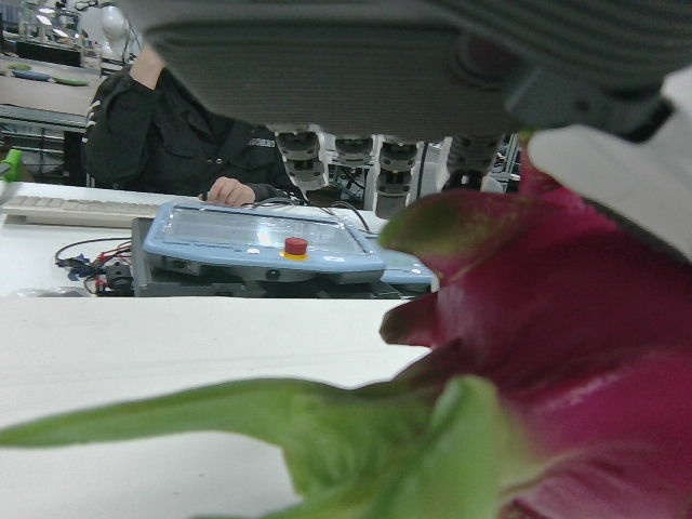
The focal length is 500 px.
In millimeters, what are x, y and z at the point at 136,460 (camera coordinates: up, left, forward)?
(-119, 123, 292)

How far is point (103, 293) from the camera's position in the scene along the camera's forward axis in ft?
2.050

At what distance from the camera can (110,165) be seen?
1.118 m

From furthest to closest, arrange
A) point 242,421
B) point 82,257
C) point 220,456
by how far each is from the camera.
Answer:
point 82,257, point 220,456, point 242,421

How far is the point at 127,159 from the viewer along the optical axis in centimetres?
112.3

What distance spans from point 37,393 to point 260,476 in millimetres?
161

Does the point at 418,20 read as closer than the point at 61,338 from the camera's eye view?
Yes

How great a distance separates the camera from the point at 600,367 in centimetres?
9.5

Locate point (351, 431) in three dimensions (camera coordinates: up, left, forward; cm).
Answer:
(-3.9, -0.1, 11.3)

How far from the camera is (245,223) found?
0.710m

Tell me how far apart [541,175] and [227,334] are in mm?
371

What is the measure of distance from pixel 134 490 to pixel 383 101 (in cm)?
27.2

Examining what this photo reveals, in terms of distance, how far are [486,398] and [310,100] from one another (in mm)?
65

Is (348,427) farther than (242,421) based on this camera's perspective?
No

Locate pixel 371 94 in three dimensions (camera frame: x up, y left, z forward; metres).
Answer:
(0.028, -0.004, 0.085)

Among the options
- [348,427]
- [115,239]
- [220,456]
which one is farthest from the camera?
[115,239]

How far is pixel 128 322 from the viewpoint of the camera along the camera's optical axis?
0.429 m

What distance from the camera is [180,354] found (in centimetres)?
40.2

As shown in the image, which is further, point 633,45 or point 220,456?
point 220,456

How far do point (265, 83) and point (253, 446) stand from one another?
0.284 meters

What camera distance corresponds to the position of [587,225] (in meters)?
0.108

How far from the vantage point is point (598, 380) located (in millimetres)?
94
